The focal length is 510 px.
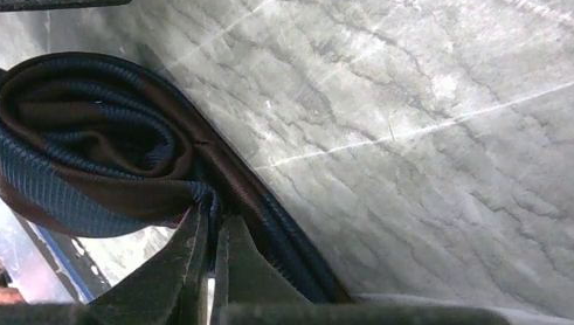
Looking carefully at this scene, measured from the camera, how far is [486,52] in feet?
0.26

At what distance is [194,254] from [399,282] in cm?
4.9

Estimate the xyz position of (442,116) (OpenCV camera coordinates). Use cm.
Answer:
(2.6, -0.8, 9.0)

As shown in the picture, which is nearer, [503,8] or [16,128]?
[503,8]

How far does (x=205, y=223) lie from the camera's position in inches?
4.90

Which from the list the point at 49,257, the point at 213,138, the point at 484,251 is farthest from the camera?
the point at 49,257

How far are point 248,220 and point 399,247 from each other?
0.139ft

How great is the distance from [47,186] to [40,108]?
21 millimetres

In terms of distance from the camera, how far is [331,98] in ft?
0.35

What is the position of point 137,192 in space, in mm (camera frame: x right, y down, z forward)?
(-38, 8, 127)

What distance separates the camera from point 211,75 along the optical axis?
5.15 inches

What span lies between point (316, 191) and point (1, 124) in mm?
80

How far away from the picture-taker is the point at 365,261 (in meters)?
0.12

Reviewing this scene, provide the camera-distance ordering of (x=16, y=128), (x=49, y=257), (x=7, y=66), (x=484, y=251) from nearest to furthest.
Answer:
(x=484, y=251), (x=16, y=128), (x=7, y=66), (x=49, y=257)

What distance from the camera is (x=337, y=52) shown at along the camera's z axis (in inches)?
3.88

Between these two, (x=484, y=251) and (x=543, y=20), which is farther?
(x=484, y=251)

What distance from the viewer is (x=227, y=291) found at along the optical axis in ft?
0.27

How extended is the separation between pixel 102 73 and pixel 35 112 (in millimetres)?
23

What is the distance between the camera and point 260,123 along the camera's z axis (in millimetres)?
127

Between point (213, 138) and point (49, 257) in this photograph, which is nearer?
point (213, 138)

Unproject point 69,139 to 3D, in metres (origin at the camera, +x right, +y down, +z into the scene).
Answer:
(-0.057, -0.006, 0.127)

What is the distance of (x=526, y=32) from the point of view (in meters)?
0.07

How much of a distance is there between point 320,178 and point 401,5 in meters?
0.05
